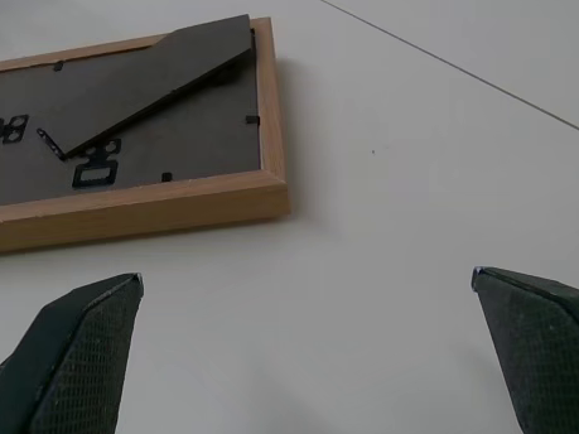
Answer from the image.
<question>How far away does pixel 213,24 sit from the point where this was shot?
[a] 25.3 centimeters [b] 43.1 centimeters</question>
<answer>a</answer>
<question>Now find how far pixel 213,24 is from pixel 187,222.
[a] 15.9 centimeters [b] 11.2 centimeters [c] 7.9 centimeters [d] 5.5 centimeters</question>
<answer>b</answer>
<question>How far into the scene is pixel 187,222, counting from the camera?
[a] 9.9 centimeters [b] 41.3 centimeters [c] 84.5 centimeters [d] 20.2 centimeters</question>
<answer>d</answer>
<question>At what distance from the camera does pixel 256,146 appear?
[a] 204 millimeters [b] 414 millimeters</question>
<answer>a</answer>
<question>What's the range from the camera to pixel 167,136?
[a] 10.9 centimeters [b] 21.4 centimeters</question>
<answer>b</answer>
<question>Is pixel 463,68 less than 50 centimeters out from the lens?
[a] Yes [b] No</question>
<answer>a</answer>
